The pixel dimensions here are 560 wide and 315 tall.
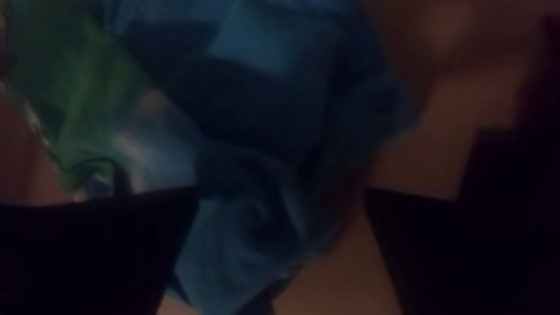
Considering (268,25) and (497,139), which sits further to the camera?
(497,139)

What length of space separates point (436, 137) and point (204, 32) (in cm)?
16.2

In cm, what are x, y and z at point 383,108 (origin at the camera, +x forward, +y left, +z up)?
(14.5, -5.4, 2.5)

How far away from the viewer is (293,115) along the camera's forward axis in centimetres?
13.2

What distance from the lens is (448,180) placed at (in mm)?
171

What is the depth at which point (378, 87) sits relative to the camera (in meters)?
0.143

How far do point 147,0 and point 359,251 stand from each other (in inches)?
8.85

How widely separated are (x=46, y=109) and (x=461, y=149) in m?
0.335

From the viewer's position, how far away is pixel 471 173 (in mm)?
167

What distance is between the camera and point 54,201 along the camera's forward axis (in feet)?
0.749

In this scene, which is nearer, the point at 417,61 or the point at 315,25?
the point at 315,25

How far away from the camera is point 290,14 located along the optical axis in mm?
133

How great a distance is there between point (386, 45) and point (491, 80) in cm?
8.5

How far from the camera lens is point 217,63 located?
0.144 m

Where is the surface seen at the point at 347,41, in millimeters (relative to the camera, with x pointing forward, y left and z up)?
(136, -34, 58)

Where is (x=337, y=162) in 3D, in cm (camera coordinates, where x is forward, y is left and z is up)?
(14.8, -2.9, -0.3)

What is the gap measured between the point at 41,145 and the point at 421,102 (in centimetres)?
35.2

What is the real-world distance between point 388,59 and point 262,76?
0.095 meters

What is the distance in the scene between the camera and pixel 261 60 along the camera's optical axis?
0.445 ft

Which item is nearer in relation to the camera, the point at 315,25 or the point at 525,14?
the point at 315,25

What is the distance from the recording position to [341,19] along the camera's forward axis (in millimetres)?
134
